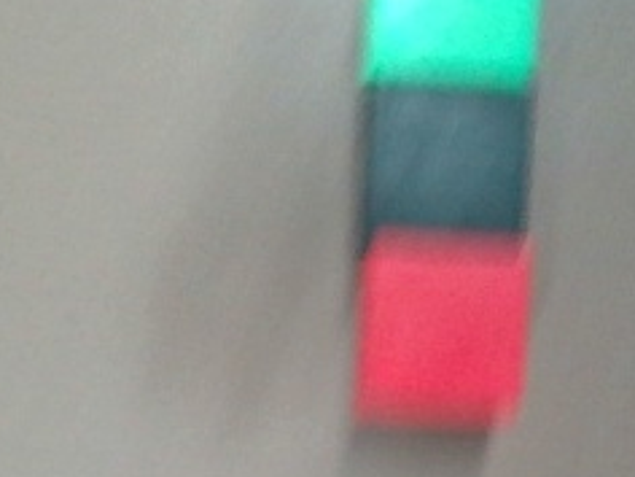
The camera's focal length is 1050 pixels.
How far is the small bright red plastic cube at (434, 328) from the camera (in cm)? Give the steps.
Real size ≈ 3.5 cm
Endpoints: (358, 324), (527, 333)
Size in the image = √((527 − 358)² + (333 − 324)²) = 169 px
Depth = focal length × real size ÷ size in the image = 1050 × 3.5 ÷ 169 = 21.7 cm
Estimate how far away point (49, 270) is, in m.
0.261
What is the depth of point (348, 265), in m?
0.261
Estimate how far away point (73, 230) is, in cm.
26.0
